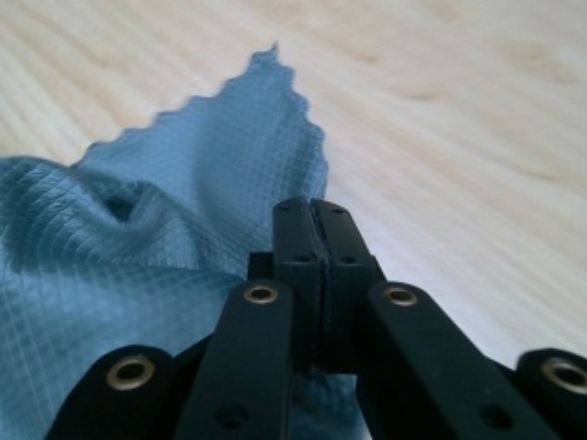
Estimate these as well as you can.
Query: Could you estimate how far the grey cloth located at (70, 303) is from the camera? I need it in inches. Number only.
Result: 4.0
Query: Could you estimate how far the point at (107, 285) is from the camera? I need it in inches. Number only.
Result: 4.2
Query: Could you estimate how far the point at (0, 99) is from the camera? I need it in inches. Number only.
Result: 6.5
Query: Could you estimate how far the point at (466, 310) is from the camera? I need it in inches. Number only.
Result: 5.8
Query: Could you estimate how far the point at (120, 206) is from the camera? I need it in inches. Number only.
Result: 5.0
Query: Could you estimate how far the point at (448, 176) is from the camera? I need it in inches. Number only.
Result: 6.8
